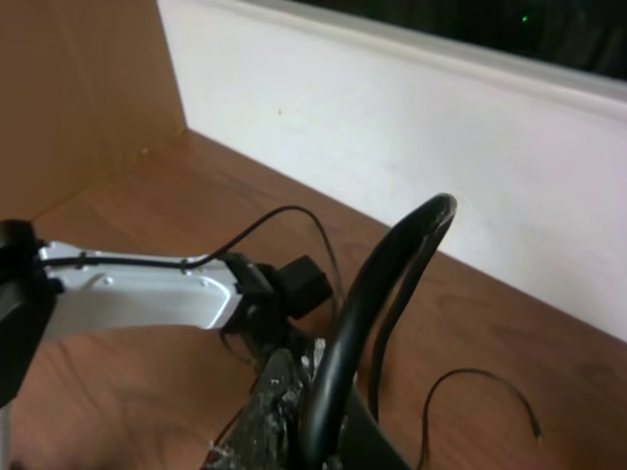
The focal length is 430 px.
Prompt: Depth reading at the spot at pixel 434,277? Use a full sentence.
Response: The camera sees the spot at pixel 434,277 at a depth of 814 millimetres.

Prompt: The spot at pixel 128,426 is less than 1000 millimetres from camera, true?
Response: Yes

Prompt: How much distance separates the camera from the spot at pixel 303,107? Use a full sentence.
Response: The estimated depth of the spot at pixel 303,107 from the camera is 859 millimetres.

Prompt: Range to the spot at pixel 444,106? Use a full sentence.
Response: Relative to the camera, the spot at pixel 444,106 sits at a depth of 673 millimetres.

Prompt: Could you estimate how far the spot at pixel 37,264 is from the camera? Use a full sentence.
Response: The camera is separated from the spot at pixel 37,264 by 332 millimetres.

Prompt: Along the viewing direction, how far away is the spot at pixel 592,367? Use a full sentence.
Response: From the viewpoint of this photo, the spot at pixel 592,367 is 691 millimetres away.

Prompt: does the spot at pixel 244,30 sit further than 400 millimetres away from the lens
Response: Yes

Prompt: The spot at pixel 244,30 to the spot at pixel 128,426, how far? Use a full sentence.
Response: Measured point to point, the spot at pixel 244,30 and the spot at pixel 128,426 are 738 millimetres apart.

